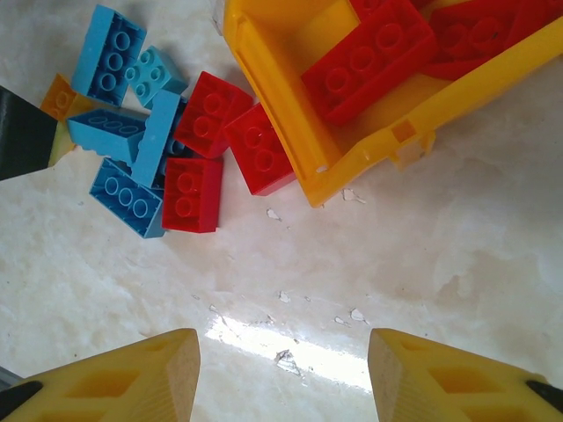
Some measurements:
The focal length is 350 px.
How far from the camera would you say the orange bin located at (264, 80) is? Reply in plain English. Roughly 18.9 cm.
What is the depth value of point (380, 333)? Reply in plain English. The camera is 8.5 cm from point (380, 333).
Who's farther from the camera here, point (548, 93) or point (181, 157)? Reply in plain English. Point (181, 157).
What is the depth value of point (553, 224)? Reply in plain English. Its depth is about 17.1 cm.
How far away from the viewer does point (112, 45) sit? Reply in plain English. It's 25.4 cm away.
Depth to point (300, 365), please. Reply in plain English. Looks like 22.1 cm.
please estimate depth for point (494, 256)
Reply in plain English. Approximately 18.1 cm.
